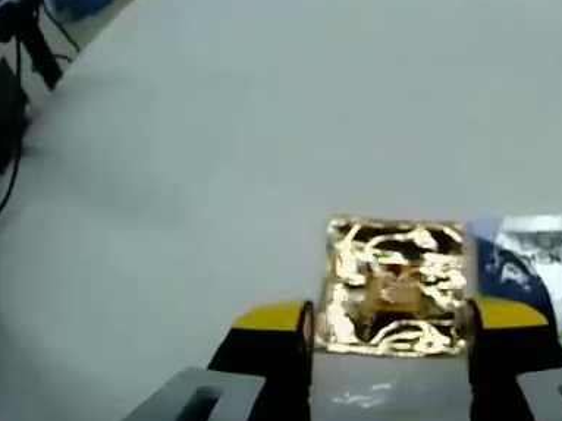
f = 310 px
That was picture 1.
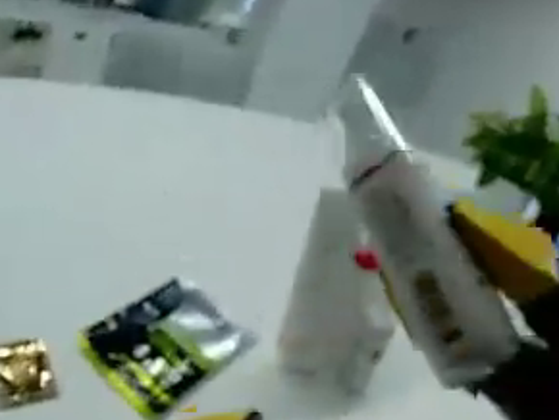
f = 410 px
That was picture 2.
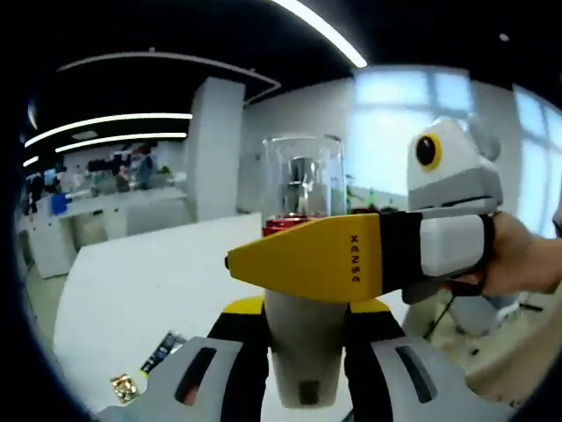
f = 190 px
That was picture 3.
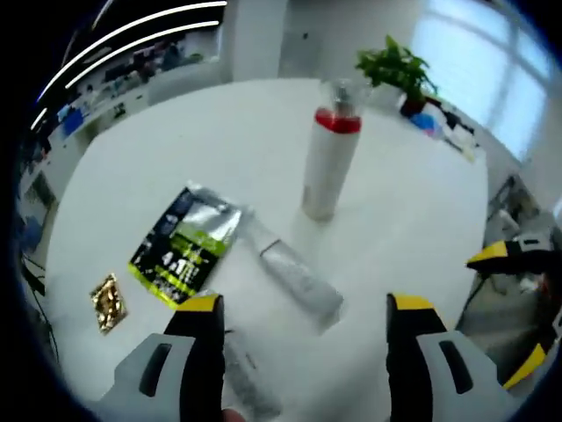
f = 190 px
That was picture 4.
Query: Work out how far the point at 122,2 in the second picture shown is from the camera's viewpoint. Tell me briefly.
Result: Depth: 368.5 centimetres.
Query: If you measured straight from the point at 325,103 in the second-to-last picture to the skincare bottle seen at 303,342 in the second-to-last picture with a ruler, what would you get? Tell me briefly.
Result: Somewhere around 277.1 centimetres.
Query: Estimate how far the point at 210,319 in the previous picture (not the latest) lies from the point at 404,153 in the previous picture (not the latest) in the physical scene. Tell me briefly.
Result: Somewhere around 222.7 centimetres.
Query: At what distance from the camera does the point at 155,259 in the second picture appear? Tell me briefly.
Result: 47.9 centimetres.
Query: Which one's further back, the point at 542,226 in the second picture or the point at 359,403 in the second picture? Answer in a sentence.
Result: That's the point at 542,226 in the second picture.
